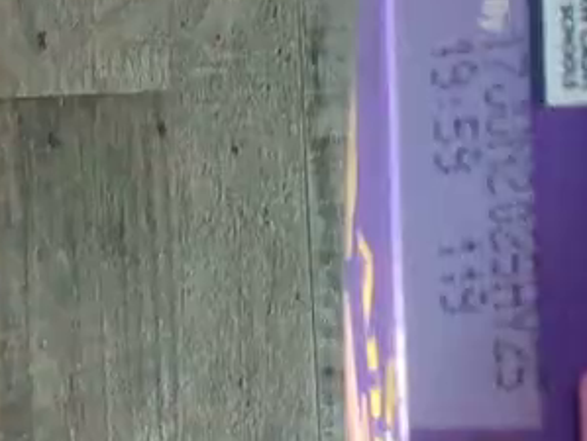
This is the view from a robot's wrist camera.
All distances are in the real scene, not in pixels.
1. How long would a straight line from the point at (275,110) to the point at (242,163) be? Tell me briefly.
roughly 0.027 m
2. Is the point at (334,273) less than 1 m out from the lens?
Yes
3. Estimate the distance from the camera to the point at (242,163). Tell me briefly.
Roughly 0.510 m.
4. Less than 1 m between the lens and the point at (44,426)?
Yes
